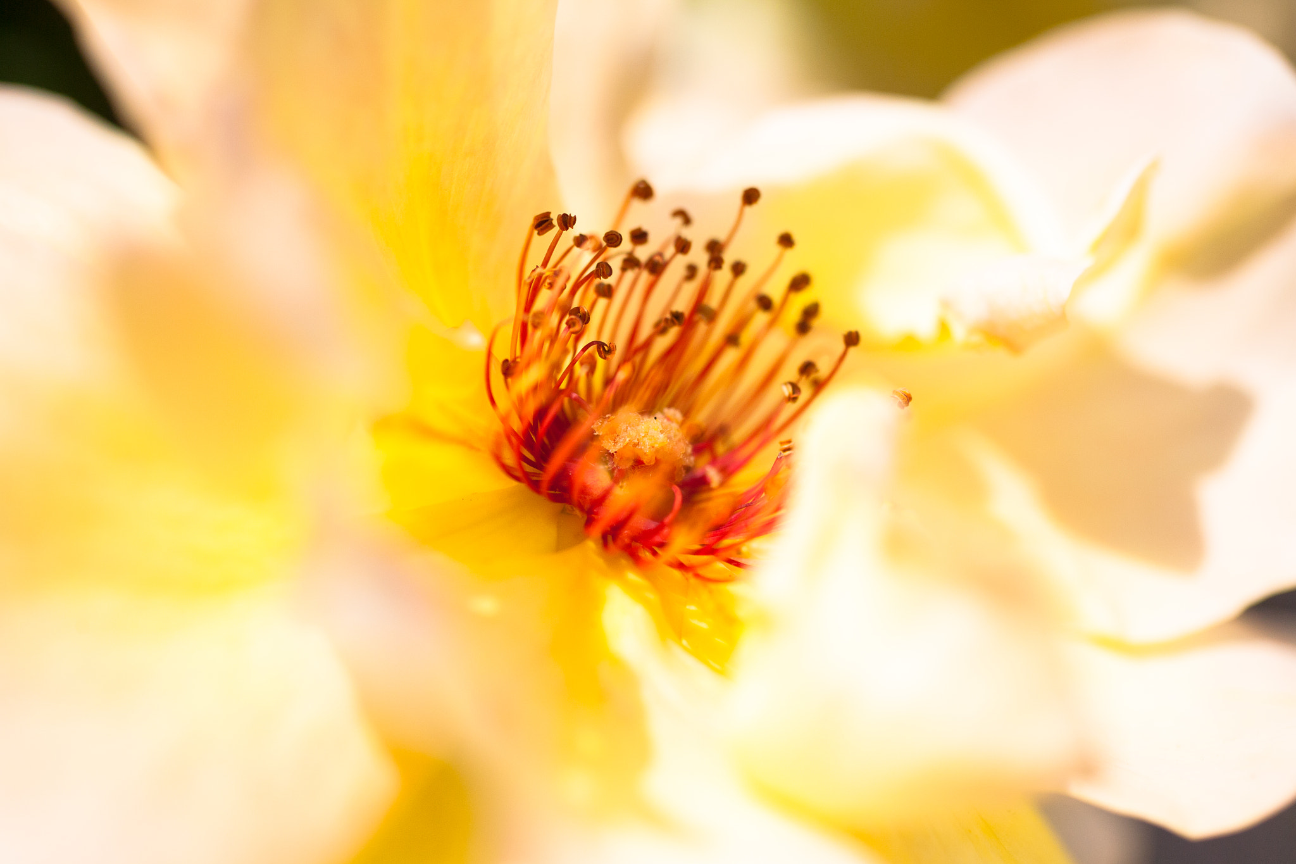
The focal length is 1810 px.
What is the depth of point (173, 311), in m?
0.076
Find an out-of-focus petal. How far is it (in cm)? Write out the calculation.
Pixel: (881, 205)
Endpoints: (660, 174), (1084, 256)
Size in pixels = √((1084 − 660)² + (256 − 174)²) = 432 px
Actual size ≈ 2.3 cm
Depth = focal length × actual size ÷ size in pixels = 1810 × 2.3 ÷ 432 = 9.6 cm
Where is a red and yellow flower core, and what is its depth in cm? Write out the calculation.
Pixel: (654, 386)
Endpoints: (568, 215), (739, 569)
Size in pixels = √((739 − 568)² + (569 − 215)²) = 393 px
Actual size ≈ 2.1 cm
Depth = focal length × actual size ÷ size in pixels = 1810 × 2.1 ÷ 393 = 9.7 cm
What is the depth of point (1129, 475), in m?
0.102
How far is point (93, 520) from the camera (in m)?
0.079
